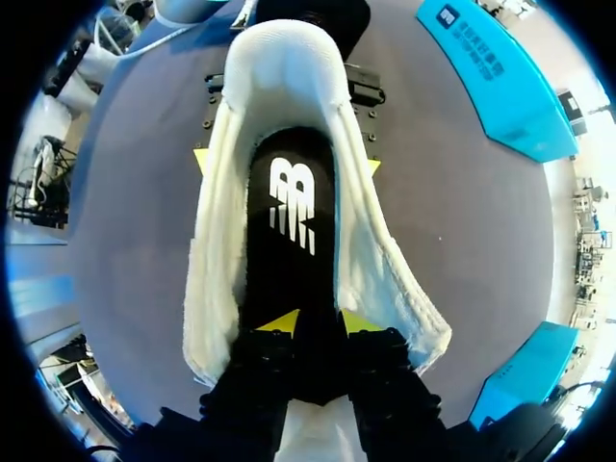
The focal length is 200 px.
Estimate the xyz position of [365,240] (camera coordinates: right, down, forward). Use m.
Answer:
(0.019, 0.002, 0.088)

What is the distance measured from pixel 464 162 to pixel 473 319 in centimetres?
19.5

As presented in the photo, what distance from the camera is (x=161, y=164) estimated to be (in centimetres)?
14.0

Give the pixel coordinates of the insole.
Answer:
(290,206)

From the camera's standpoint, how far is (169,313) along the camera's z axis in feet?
0.46

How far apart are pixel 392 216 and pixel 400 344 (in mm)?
120

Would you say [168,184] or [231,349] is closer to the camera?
[231,349]

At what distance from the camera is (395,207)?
6.75 inches

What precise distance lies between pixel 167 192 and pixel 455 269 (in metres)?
0.30

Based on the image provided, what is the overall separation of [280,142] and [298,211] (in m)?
0.05

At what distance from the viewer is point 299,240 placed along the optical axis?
0.12m

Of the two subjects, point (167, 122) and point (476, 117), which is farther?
point (476, 117)

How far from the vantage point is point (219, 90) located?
0.10 meters

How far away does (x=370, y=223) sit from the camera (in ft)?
0.27

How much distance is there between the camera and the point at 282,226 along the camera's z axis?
0.392 ft

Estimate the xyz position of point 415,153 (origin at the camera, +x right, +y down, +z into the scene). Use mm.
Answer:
(95, -84, 177)

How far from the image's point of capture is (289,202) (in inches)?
4.70

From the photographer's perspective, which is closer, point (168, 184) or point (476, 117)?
point (168, 184)
